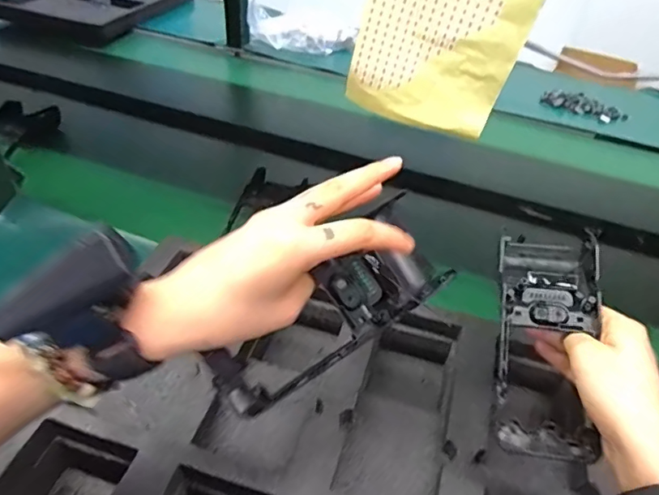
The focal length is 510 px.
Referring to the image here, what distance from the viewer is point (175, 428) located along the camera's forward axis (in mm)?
416

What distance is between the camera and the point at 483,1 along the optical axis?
0.366m

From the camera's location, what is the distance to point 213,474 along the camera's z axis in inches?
15.57

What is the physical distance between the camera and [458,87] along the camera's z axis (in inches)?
16.14

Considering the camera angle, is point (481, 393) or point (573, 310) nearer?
point (573, 310)

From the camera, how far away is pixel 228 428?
0.445m

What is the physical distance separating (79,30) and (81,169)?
58.4 centimetres

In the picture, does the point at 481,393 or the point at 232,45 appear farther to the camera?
the point at 232,45

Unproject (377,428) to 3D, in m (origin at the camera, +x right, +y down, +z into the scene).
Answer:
(0.043, 0.162, 0.450)

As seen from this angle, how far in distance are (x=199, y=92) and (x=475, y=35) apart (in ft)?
3.253

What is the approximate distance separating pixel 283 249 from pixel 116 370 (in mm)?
116

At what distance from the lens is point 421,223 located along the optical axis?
2.606 ft

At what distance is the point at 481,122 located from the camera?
424 millimetres

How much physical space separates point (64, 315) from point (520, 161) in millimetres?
955

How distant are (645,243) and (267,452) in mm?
669

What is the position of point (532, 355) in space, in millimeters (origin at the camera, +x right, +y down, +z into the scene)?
(208, 111, 506)

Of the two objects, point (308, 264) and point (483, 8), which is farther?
point (483, 8)

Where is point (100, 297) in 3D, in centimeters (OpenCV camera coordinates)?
(-11.5, 2.5, 26.1)

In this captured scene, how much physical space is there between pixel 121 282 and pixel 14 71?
3.385 feet

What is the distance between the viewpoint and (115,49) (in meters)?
1.226

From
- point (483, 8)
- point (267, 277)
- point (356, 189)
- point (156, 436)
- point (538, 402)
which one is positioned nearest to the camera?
point (267, 277)

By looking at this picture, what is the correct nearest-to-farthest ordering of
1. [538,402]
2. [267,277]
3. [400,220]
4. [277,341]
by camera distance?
[267,277], [538,402], [277,341], [400,220]

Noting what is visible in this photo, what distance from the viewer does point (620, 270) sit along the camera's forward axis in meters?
0.786
